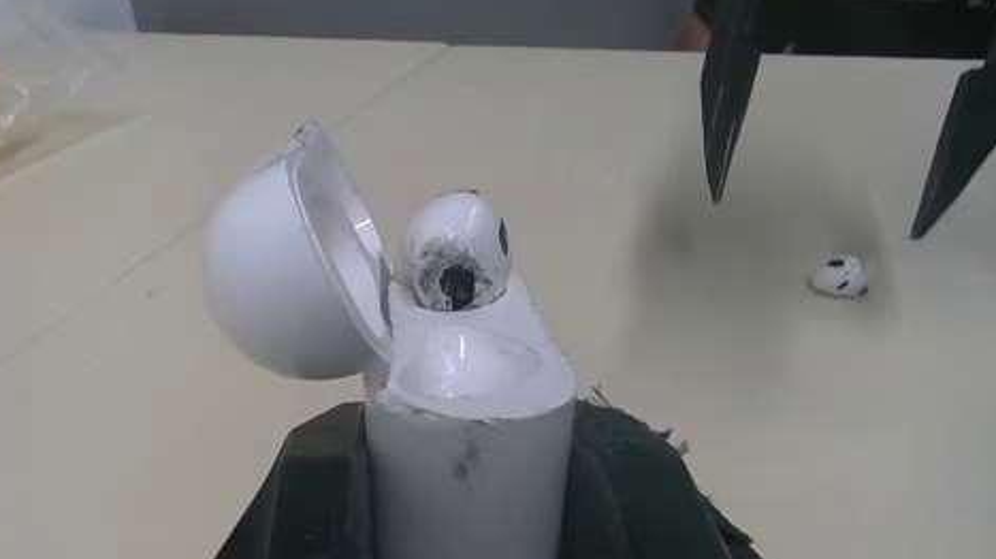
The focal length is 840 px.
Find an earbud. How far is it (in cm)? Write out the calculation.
Position in the image: (455, 267)
Opposite edges: (454, 193), (454, 310)
Size in the image = 310 - 193 = 117 px
True size ≈ 1.1 cm
Depth = focal length · true size / size in the image = 840 · 1.1 / 117 = 7.9 cm
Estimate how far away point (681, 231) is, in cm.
34.0
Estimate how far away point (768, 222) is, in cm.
34.1
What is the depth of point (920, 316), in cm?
27.9
